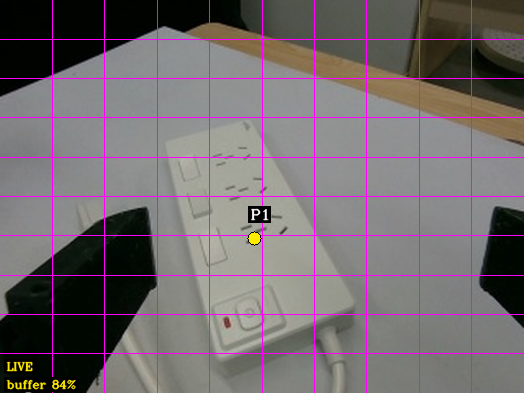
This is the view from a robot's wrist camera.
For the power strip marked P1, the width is 82 millimetres.
